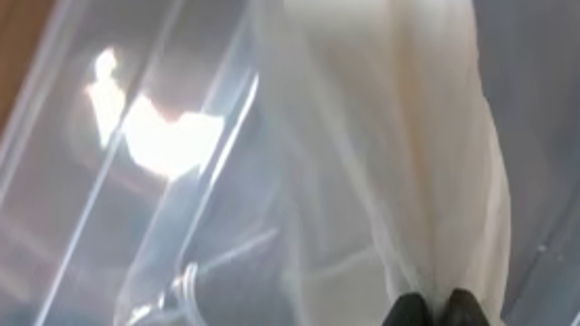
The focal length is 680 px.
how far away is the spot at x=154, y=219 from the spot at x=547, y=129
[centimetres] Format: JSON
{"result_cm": 14.7}
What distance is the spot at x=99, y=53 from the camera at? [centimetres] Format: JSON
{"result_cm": 27.3}
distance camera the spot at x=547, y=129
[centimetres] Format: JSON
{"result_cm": 21.4}
